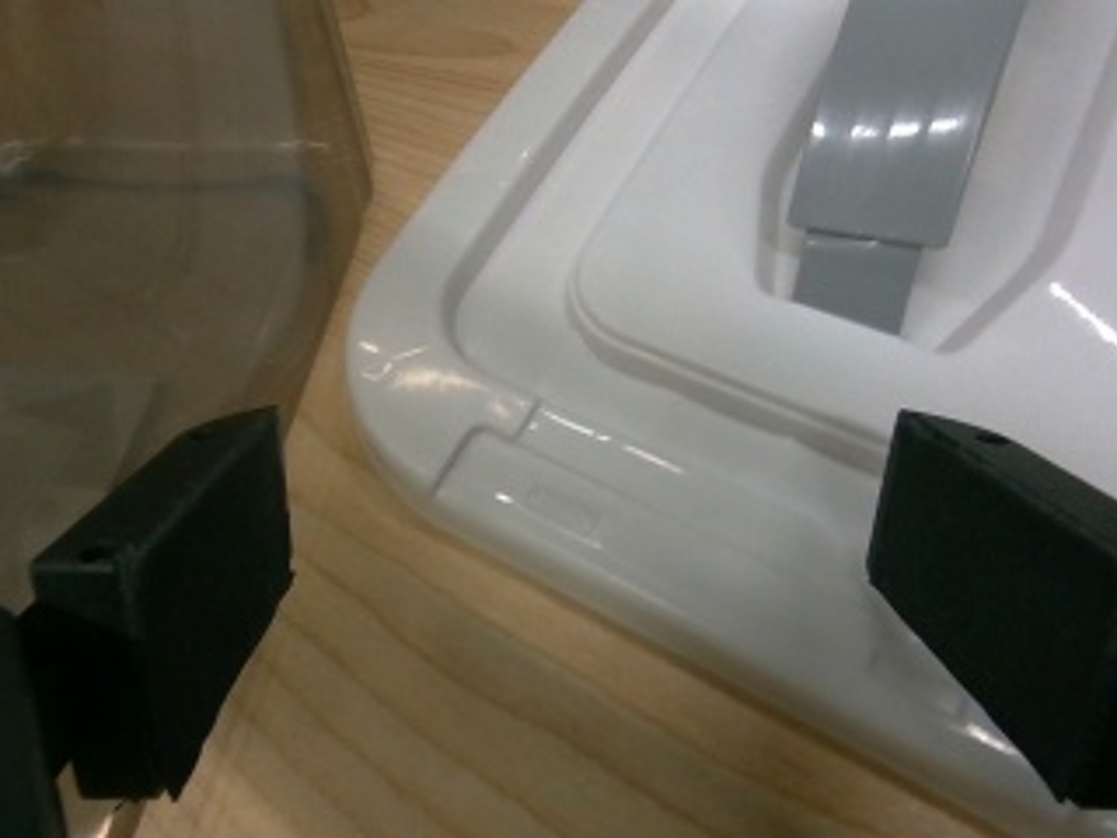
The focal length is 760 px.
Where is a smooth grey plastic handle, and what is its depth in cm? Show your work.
Position in the image: (919, 54)
Opposite edges: (814, 120), (967, 169)
Size in pixels = √((967 − 814)² + (169 − 120)²) = 161 px
Actual size ≈ 2.4 cm
Distance from the camera = focal length × actual size ÷ size in pixels = 760 × 2.4 ÷ 161 = 11.3 cm
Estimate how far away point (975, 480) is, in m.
0.075
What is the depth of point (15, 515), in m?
0.137
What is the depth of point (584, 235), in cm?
15.8
